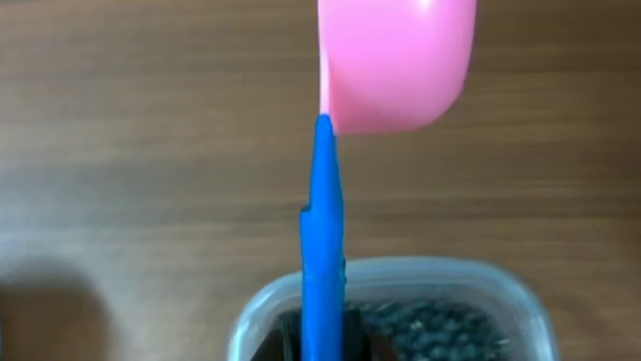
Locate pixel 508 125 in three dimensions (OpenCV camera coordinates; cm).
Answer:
(14.0, -4.0, 37.6)

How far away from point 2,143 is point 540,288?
41.9 cm

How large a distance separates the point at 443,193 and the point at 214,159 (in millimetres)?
171

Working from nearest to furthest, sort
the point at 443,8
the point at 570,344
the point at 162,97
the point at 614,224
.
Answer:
the point at 443,8
the point at 570,344
the point at 614,224
the point at 162,97

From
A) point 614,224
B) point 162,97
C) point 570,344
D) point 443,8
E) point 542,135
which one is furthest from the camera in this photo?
point 162,97

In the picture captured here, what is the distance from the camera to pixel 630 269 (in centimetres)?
32.7

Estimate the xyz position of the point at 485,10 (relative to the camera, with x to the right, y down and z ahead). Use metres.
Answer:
(0.137, -0.141, 0.420)

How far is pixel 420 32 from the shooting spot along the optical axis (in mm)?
111

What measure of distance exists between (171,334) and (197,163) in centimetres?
12.4

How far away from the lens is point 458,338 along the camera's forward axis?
0.29 meters

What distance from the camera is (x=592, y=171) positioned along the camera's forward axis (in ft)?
1.17

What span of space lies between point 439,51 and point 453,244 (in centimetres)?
25.0

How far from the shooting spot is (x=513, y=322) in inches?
10.31

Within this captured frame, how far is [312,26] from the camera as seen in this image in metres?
0.43

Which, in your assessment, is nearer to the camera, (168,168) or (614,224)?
(614,224)

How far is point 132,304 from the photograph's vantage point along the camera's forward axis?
13.85 inches

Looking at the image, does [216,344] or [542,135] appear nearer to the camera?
[216,344]

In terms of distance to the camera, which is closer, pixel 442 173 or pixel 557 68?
pixel 442 173

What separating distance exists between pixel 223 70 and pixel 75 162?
137mm

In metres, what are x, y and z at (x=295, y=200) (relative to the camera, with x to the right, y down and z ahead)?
(-0.018, 0.014, 0.370)

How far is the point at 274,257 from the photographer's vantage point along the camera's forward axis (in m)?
0.35

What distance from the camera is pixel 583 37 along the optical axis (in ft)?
1.31

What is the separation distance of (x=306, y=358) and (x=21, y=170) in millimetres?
401
